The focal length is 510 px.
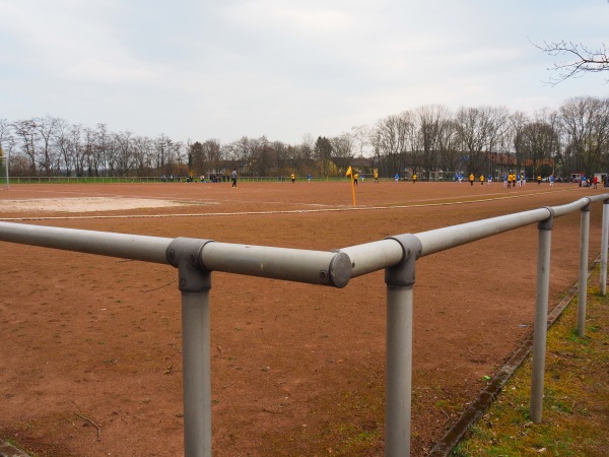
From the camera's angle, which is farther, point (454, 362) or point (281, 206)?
point (281, 206)

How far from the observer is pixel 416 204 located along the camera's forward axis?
2312 cm

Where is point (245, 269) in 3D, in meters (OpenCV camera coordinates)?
(-0.14, 0.10, 1.23)

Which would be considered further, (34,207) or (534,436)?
(34,207)

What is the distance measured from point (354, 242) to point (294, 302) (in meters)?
4.51

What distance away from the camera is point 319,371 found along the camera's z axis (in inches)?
155

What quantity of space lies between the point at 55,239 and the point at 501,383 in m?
3.05

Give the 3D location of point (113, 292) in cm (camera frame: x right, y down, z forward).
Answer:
(-239, 81, 632)

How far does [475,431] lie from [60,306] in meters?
4.69

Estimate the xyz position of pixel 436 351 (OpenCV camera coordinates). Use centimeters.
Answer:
(114, 106, 434)

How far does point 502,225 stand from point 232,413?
2.04m

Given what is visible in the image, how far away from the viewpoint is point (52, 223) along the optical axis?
1359 centimetres

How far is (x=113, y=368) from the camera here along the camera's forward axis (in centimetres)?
397

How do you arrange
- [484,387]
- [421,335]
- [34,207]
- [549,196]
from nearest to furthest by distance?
[484,387] < [421,335] < [34,207] < [549,196]

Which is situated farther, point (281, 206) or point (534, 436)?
point (281, 206)

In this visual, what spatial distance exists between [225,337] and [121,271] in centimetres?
361

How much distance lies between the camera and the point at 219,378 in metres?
3.79

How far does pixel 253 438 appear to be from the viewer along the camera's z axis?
2943mm

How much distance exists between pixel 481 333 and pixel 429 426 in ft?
6.85

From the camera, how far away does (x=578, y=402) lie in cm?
334

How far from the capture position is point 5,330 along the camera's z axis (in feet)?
16.0

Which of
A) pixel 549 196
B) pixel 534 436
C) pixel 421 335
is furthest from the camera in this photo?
pixel 549 196

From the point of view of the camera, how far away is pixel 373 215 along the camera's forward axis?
16609mm
